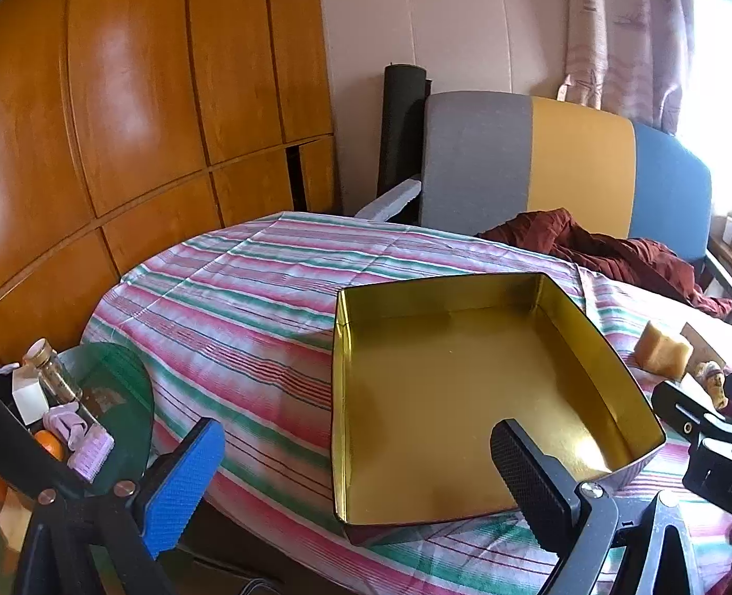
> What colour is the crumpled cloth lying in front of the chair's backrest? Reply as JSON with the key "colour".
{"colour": "dark red"}
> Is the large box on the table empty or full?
Empty
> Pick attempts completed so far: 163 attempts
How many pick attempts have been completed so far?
So far, 163 attempts have been completed.
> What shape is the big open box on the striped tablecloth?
The box is roughly rectangular.
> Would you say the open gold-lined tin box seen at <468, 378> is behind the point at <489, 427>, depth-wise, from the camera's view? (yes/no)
yes
